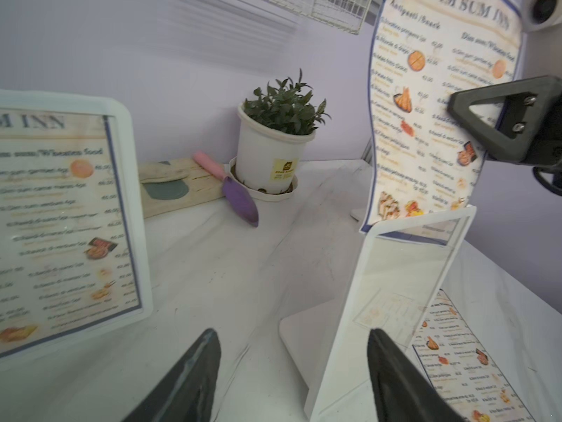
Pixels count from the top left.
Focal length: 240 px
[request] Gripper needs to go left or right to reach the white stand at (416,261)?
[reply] right
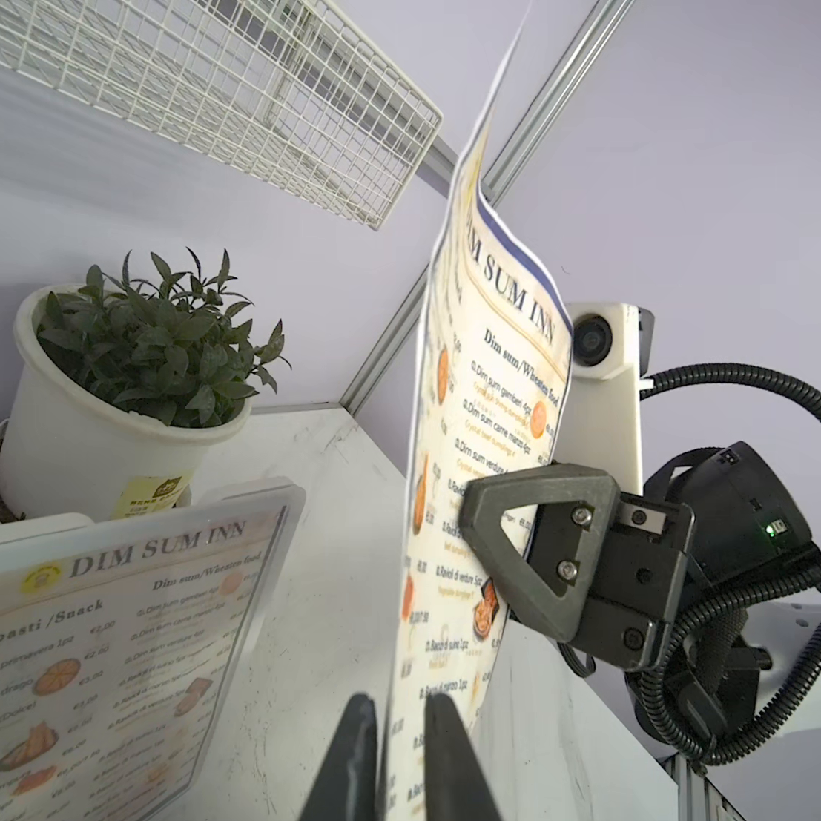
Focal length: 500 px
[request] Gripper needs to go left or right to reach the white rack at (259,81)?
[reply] left
